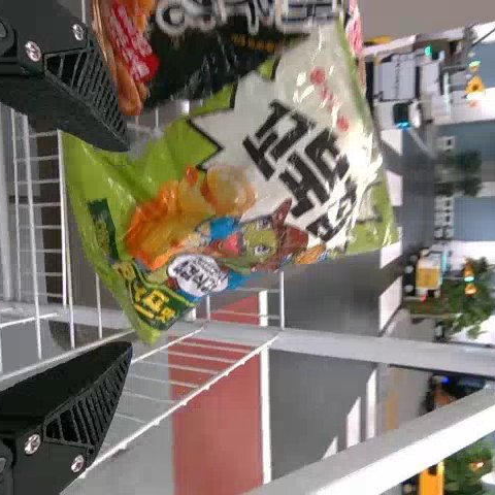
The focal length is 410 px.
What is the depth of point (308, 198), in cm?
27.4
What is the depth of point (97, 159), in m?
0.268
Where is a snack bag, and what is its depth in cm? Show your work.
Location: (259, 183)
Opposite edges: (84, 247), (372, 128)
Span in the image = sqrt((372 - 84)**2 + (247 - 128)**2) = 312 px
Real span ~ 21.8 cm
Distance = focal length * real span / span in the image = 410 * 21.8 / 312 = 28.6 cm
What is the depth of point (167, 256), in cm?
26.4
